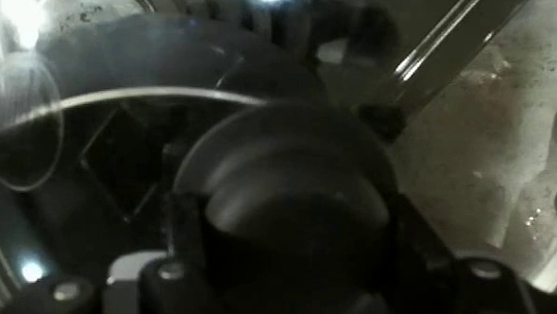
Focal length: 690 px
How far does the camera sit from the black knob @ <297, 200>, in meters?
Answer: Around 0.149 m.
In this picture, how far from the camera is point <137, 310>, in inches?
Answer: About 4.7 in from the camera.
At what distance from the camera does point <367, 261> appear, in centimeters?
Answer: Maybe 15.5 cm.
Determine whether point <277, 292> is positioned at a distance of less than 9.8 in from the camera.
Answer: yes
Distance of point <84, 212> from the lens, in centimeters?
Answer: The depth is 20.0 cm.
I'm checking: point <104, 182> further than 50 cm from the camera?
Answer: no
